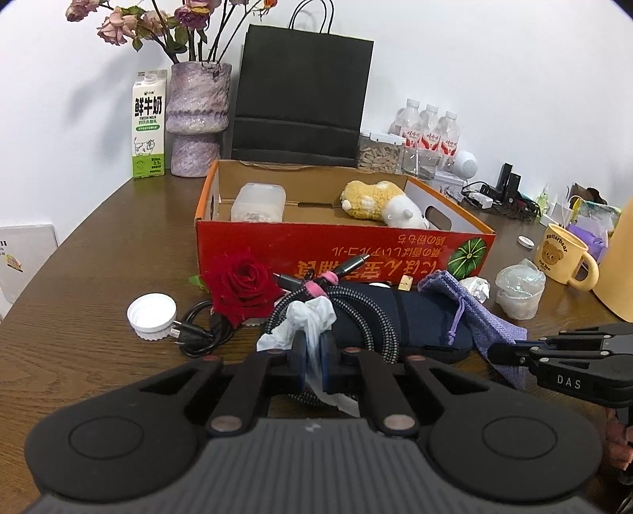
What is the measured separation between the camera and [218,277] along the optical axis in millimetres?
211

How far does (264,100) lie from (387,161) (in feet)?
0.980

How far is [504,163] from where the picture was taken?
0.786m

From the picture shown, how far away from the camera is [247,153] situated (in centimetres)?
55.5

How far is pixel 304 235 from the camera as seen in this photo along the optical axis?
250mm

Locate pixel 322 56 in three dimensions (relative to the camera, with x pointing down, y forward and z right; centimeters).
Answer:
(-41.1, 47.7, 1.6)

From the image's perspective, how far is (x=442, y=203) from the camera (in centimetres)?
41.2

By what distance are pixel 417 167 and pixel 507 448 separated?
26.90 inches

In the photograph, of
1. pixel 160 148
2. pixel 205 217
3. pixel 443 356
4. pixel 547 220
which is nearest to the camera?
pixel 443 356

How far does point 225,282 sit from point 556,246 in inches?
20.36

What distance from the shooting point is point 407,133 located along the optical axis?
643mm

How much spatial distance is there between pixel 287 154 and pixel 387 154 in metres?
0.222

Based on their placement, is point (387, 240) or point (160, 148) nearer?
point (387, 240)

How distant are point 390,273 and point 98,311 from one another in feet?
0.948

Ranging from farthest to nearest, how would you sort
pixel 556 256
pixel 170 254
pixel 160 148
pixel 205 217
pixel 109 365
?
pixel 160 148
pixel 556 256
pixel 170 254
pixel 205 217
pixel 109 365

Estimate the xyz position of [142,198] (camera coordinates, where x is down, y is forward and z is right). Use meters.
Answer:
(-0.116, 0.444, -0.300)

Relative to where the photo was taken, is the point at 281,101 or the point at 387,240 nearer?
the point at 387,240

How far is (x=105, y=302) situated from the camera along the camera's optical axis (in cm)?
22.6

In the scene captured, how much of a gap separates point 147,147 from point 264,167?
30.4cm

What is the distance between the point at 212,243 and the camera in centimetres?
23.7

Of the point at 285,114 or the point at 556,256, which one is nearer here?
the point at 556,256

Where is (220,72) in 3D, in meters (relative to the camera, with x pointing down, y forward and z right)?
(-0.374, 0.464, -0.182)

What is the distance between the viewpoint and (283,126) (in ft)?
1.778
